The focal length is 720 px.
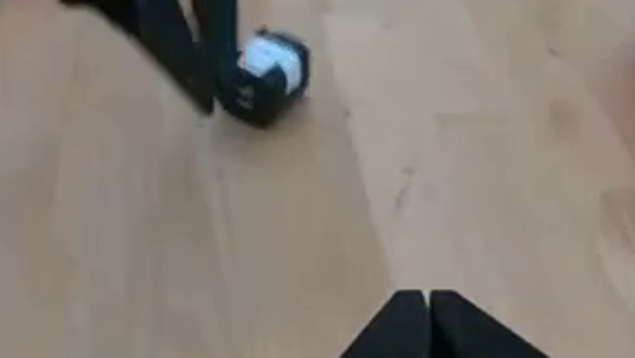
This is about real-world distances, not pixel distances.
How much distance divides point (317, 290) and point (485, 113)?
0.478 ft

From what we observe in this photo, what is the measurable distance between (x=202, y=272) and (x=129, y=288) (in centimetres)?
3.0

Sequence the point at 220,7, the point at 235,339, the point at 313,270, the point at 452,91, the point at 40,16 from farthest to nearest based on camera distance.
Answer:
1. the point at 40,16
2. the point at 452,91
3. the point at 313,270
4. the point at 235,339
5. the point at 220,7

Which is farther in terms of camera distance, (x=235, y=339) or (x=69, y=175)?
(x=69, y=175)

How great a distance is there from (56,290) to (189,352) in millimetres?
63

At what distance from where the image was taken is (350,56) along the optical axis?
40.9 cm

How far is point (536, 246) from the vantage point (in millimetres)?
311

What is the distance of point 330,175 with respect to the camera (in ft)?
1.117

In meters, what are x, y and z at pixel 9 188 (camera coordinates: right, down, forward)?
(-0.139, 0.005, 0.331)

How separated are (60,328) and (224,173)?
0.335 feet

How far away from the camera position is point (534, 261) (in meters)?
0.305

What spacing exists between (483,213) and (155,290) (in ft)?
0.486

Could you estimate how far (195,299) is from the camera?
11.41 inches

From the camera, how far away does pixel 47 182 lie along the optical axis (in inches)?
13.17

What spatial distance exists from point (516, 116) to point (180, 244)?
187mm

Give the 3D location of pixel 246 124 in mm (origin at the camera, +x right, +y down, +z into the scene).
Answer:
(-35, -27, 365)

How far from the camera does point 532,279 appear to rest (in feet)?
0.979

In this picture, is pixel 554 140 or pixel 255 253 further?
pixel 554 140

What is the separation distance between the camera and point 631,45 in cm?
42.3

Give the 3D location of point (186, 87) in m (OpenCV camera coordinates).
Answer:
(-0.039, -0.028, 0.220)

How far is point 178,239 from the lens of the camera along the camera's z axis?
1.021 feet

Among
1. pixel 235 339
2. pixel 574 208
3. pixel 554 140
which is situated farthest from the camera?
pixel 554 140

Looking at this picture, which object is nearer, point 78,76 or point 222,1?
point 222,1
